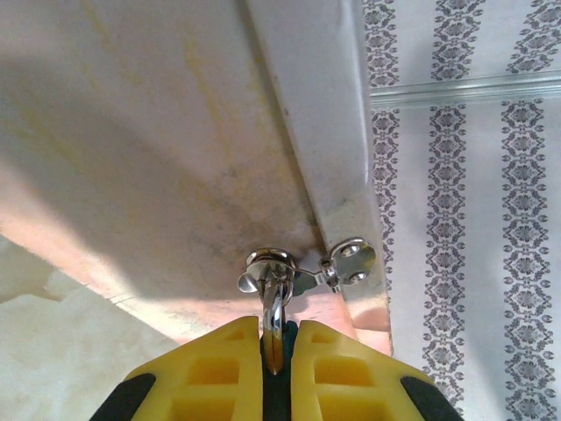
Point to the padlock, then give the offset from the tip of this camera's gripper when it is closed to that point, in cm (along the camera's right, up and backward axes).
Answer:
(273, 303), offset (-0.1, 1.5, 2.0)

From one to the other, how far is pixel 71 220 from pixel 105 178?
0.023 meters

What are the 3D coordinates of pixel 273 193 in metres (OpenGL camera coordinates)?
(0.000, 0.004, -0.071)

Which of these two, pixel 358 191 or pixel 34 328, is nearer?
pixel 358 191

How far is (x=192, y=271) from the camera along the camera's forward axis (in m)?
0.099

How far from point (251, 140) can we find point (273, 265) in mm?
33

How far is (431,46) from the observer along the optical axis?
63.6cm

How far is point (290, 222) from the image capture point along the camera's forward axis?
77 mm

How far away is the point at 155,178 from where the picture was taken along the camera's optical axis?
70 millimetres

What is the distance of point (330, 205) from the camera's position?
0.237 feet

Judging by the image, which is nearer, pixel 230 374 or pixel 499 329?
pixel 230 374

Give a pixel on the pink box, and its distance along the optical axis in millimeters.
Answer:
(176, 132), 61 millimeters

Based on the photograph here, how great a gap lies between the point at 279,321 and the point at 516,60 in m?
0.788

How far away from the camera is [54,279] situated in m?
0.152

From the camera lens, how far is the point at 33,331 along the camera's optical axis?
0.144 meters

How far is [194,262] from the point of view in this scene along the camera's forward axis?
9.5 cm

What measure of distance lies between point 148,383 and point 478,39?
749 millimetres

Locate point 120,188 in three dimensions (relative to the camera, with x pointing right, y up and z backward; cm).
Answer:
(-3.3, 0.5, -7.3)

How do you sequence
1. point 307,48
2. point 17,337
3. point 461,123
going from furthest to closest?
1. point 461,123
2. point 17,337
3. point 307,48
